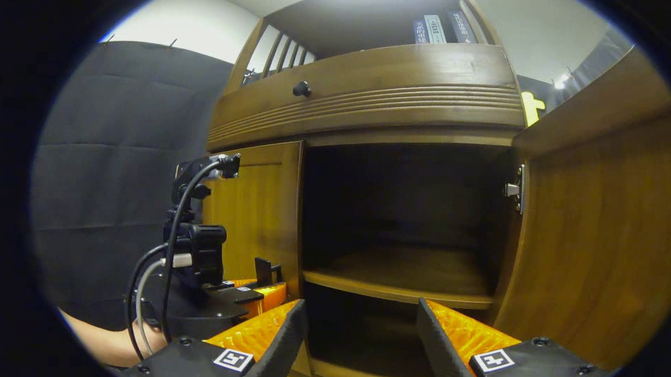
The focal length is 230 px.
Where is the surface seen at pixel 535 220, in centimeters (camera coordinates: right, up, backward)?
(17.0, -2.6, -13.4)

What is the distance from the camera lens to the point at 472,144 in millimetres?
218

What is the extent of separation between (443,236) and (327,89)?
479 mm

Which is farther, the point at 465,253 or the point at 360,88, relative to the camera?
the point at 465,253

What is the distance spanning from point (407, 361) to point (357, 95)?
629mm

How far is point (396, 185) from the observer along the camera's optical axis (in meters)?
0.586

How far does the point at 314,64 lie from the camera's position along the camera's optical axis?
12.43 inches

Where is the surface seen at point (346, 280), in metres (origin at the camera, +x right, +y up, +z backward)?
(0.013, -0.154, -0.307)

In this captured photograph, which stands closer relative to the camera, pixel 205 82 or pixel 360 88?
pixel 360 88

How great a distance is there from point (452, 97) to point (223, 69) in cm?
164.8

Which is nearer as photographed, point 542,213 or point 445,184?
point 542,213

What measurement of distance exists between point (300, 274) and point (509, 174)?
1.062ft

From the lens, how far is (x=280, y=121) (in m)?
0.328

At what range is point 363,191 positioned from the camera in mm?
622

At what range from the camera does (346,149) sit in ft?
1.074

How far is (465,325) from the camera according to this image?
84 millimetres

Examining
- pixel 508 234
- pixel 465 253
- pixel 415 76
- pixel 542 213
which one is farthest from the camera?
pixel 465 253

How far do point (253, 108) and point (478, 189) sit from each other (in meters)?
0.545

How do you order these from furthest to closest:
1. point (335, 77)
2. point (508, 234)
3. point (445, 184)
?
1. point (445, 184)
2. point (335, 77)
3. point (508, 234)

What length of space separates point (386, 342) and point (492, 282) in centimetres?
38.9

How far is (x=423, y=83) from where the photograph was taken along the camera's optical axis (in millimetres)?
230

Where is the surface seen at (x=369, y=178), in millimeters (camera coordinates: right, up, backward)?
(95, 32, -617)

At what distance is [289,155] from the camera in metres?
0.316
